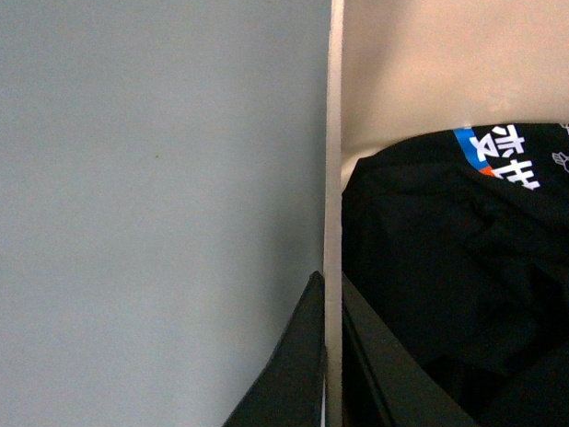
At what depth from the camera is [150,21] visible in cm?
40.6

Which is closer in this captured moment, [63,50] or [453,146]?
[453,146]

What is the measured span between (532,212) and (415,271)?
97 millimetres

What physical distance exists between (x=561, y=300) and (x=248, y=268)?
0.760 ft

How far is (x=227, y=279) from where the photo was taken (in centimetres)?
32.2

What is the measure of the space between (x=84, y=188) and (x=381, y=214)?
283mm

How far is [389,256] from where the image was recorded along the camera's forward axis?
0.271 m

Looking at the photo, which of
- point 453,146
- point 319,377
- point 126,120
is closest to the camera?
point 319,377

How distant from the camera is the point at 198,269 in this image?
328mm

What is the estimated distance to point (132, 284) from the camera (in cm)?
33.0

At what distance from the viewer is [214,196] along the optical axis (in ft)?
1.130

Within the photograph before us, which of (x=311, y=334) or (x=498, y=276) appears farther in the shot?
(x=498, y=276)

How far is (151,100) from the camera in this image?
1.245 ft

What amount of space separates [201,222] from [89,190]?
11.9 cm

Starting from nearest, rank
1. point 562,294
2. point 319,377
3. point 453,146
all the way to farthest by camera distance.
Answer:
point 319,377 < point 562,294 < point 453,146

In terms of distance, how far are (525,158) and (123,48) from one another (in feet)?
1.327

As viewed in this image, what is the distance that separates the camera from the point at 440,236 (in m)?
0.273

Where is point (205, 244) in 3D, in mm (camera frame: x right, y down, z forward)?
(-71, 28, 333)

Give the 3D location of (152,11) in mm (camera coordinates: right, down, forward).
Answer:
(-147, -226, 410)

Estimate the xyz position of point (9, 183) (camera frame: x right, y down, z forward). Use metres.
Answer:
(-0.277, -0.030, 0.369)

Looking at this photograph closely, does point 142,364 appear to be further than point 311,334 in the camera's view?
Yes

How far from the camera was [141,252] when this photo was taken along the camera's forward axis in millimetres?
337
